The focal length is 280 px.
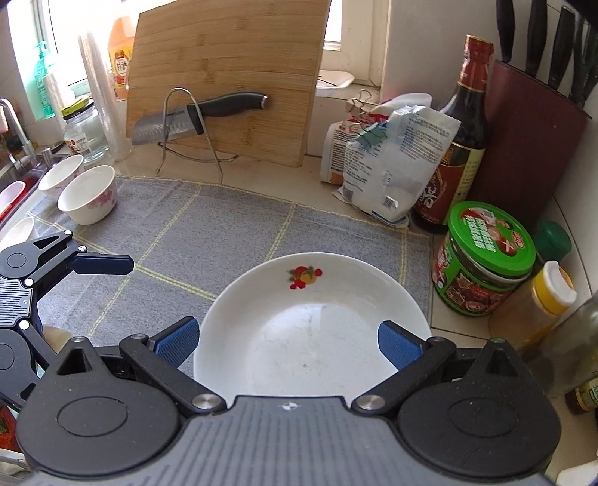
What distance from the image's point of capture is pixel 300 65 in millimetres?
264

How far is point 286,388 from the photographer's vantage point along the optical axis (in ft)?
0.660

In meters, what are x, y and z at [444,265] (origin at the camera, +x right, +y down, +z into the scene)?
(0.154, 0.009, 0.245)

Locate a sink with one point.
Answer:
(14,175)

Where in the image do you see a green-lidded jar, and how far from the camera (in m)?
[485,258], 0.192 m

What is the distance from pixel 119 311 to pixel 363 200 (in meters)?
0.310

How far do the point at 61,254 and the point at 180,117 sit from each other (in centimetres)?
27.1

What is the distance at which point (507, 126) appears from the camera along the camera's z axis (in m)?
0.196

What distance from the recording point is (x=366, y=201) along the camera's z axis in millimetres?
321

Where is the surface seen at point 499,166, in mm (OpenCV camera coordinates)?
(229, -97, 227)

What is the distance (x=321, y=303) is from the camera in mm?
243

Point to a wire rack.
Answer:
[198, 115]

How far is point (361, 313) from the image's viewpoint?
0.233 metres

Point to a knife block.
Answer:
(530,142)

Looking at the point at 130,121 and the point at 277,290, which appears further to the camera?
the point at 130,121

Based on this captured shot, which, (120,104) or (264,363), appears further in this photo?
(120,104)

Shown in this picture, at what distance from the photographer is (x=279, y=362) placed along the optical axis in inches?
8.44

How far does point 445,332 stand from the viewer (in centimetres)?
23.6

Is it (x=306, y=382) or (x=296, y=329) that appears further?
(x=296, y=329)

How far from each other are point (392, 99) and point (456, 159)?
0.409 ft

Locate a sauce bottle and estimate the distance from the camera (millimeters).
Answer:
[459, 142], 224 millimeters

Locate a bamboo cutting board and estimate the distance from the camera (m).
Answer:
(227,74), 0.301 m

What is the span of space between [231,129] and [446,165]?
10.43 inches
